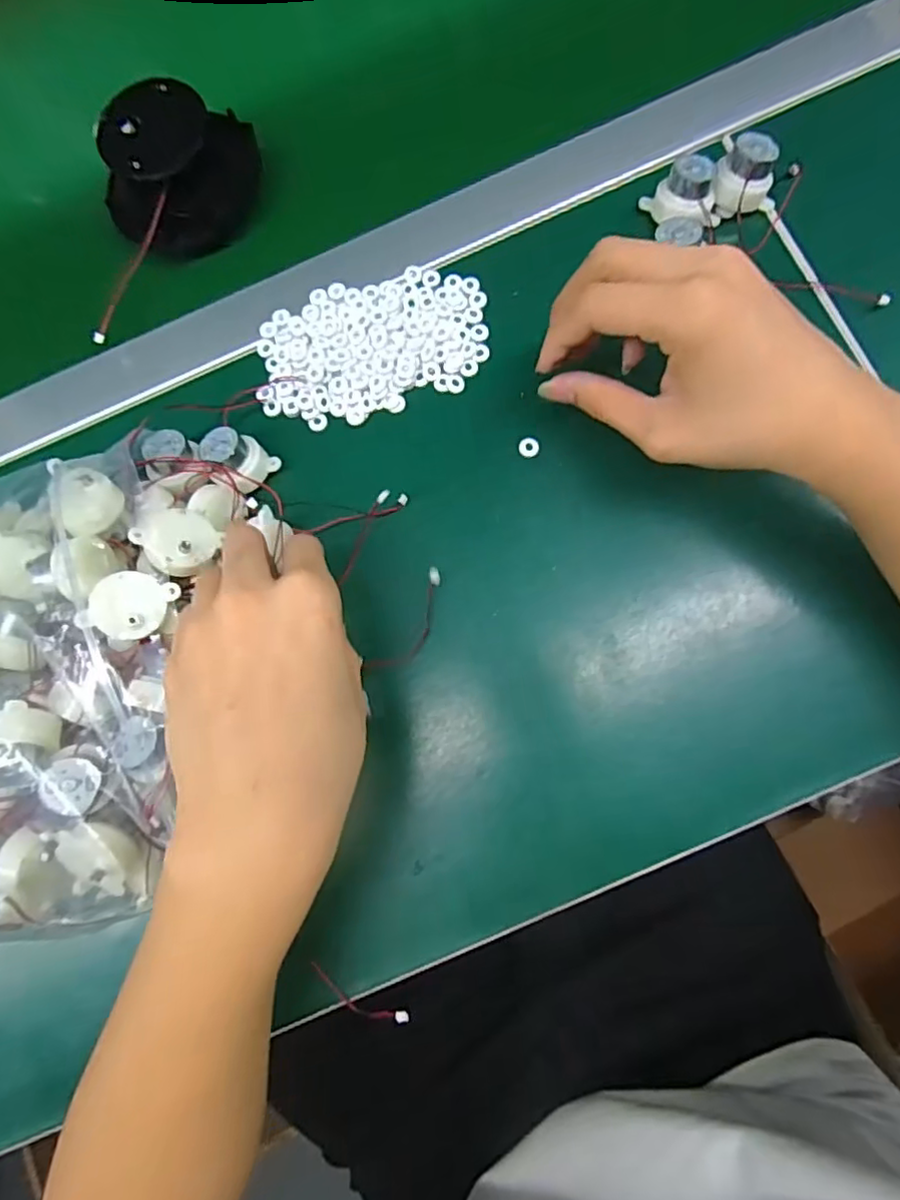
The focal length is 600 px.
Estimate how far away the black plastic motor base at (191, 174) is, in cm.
35.3
